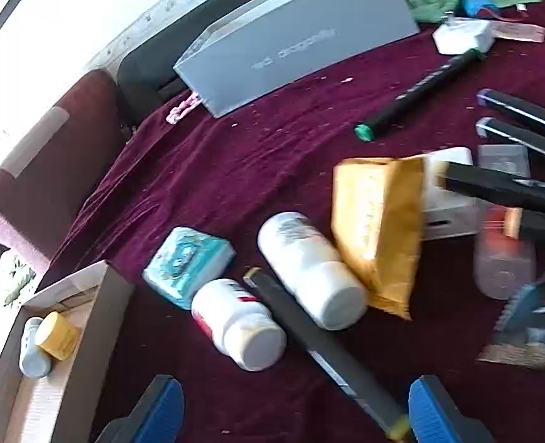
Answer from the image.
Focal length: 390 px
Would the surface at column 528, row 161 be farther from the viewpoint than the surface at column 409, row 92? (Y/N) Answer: N
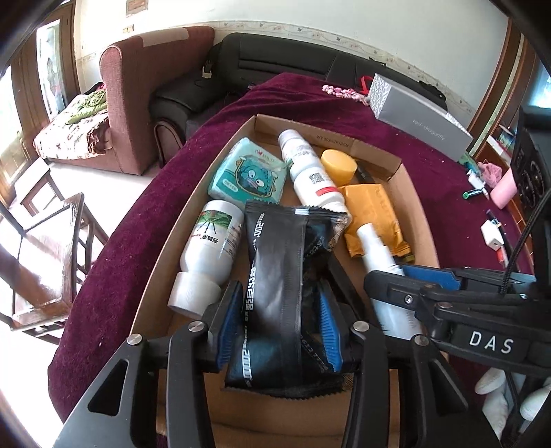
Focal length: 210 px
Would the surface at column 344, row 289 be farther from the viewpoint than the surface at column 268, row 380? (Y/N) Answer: Y
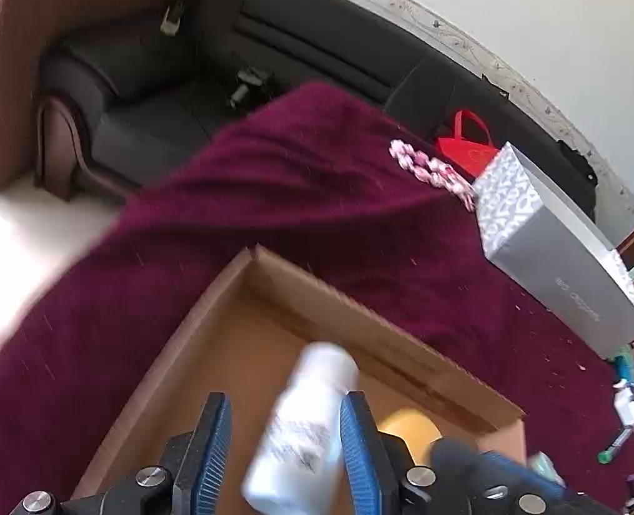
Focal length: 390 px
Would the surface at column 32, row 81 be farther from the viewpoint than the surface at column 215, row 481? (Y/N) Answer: Y
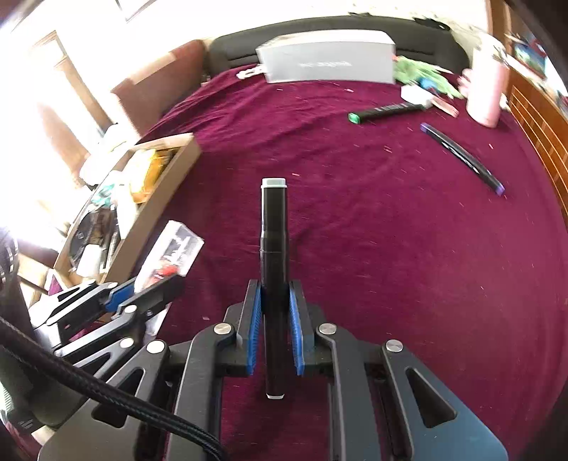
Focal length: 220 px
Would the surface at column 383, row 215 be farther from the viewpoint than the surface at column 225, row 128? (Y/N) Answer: N
